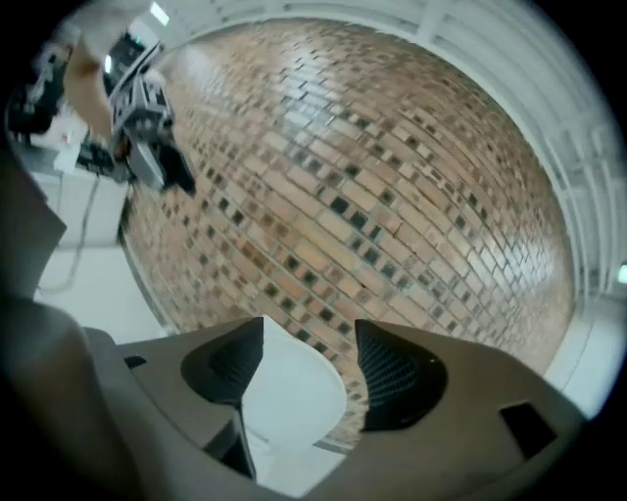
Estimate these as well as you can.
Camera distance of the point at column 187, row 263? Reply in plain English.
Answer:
I'd say 56.6 cm.
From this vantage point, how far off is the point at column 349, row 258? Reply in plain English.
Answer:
The camera is 45.2 cm from the point at column 349, row 258.
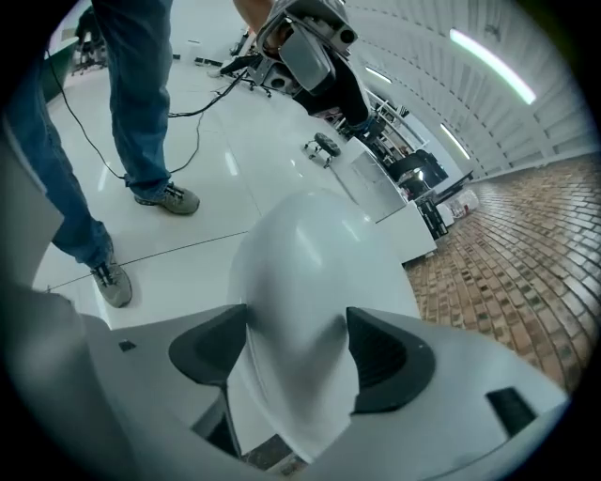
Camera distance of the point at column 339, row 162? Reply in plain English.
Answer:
I'd say 146.4 cm.
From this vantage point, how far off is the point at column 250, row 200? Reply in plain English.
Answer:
The camera is 70.3 cm from the point at column 250, row 200.
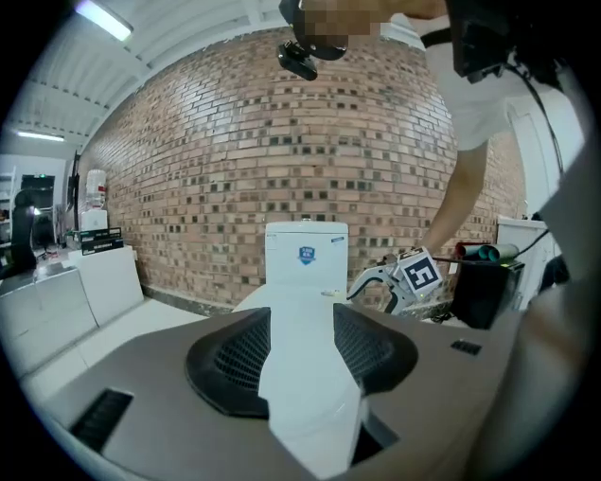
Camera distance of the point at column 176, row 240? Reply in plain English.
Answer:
I'd say 81.3 cm.
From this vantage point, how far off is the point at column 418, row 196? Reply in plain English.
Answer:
The camera is 67.6 cm from the point at column 418, row 196.
